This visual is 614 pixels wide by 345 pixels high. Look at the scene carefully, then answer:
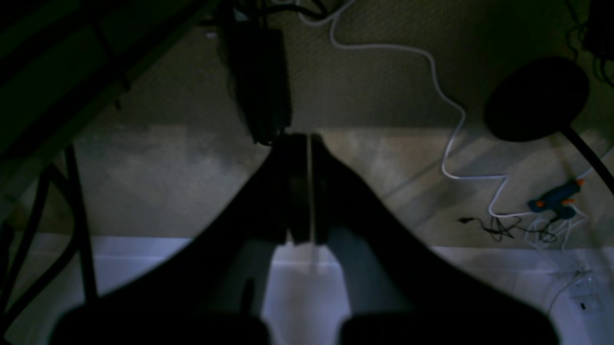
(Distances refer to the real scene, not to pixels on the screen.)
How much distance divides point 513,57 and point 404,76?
0.08 m

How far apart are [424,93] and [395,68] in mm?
34

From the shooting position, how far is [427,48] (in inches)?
7.40

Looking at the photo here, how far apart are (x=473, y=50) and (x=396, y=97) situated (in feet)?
0.20

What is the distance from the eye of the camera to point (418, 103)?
0.22 m

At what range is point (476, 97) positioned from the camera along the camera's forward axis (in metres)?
0.21

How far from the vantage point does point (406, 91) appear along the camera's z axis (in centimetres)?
21.0

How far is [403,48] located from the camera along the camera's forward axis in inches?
7.41

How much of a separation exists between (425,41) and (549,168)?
0.654 ft

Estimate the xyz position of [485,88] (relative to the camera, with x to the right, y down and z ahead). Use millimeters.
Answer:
(141, -67, 208)

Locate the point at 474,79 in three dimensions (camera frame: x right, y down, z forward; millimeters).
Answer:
(129, -72, 203)

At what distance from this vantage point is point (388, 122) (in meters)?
0.23

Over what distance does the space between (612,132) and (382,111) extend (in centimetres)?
21.3

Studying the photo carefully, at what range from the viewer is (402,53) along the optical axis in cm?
19.1

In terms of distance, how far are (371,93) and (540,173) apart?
0.672ft

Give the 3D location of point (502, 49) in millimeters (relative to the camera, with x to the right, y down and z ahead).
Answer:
(140, -89, 187)

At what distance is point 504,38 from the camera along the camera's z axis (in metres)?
0.18

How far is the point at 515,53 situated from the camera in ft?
0.62
